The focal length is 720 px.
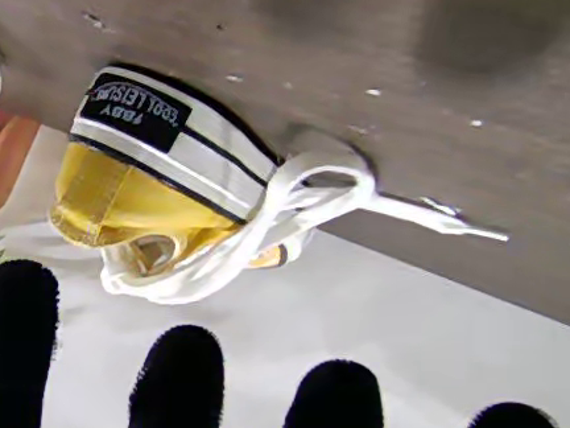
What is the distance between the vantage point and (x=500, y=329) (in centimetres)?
55.1

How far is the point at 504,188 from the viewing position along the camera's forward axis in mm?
246

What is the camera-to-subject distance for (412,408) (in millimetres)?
548

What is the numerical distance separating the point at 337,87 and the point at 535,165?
2.15 inches

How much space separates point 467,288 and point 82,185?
1.185 feet

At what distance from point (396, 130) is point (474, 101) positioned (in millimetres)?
51

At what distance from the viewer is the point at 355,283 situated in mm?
559

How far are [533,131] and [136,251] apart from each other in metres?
0.18

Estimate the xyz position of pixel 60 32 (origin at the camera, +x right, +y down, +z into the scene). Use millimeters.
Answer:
(-82, -67, 253)

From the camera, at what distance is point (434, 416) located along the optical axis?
0.55m

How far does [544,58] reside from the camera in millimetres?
139

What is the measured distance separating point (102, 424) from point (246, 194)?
36.4 cm

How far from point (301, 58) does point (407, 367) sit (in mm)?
400

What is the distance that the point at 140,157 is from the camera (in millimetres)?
254

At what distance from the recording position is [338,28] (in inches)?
6.24

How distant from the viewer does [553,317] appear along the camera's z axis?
1.768 ft

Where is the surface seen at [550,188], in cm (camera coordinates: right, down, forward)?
(7.1, -0.8, 22.6)

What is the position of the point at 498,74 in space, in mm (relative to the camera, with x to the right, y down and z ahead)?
(40, -27, 154)
